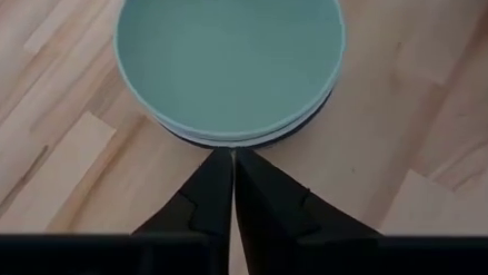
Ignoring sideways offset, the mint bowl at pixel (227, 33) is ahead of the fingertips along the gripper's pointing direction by 189 millimeters.
